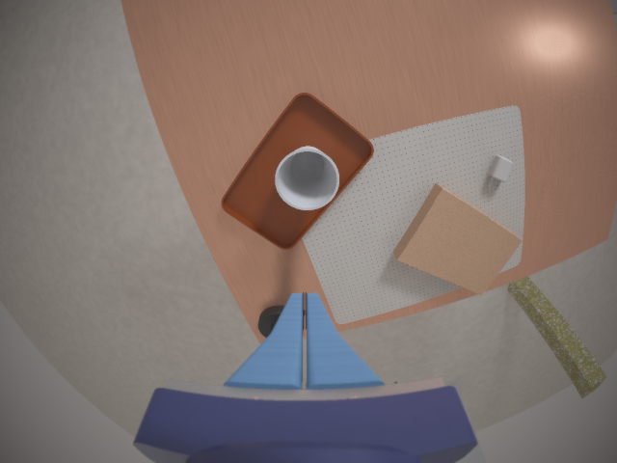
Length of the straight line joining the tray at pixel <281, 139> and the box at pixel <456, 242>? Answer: roughly 323 mm
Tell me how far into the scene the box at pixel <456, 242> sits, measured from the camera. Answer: roughly 424 mm
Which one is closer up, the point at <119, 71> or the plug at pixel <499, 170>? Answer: the plug at pixel <499, 170>
